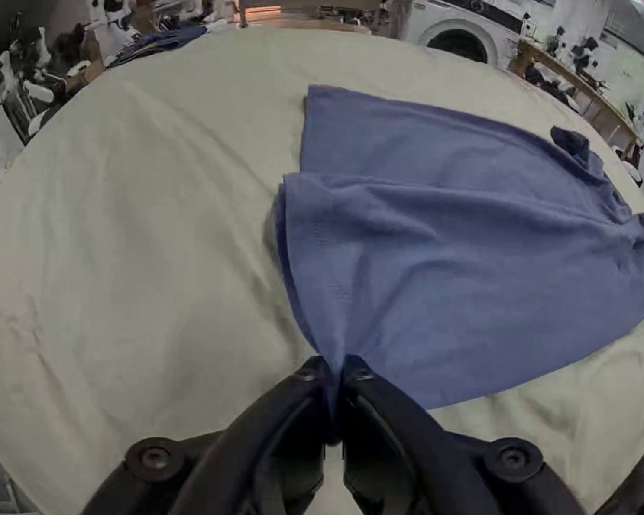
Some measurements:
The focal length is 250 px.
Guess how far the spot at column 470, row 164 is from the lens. 0.22 m
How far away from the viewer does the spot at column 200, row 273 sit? 0.15 m
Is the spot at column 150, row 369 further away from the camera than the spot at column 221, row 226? no
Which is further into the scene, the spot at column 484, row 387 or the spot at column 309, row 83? the spot at column 309, row 83
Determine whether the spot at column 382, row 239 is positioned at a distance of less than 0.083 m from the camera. no
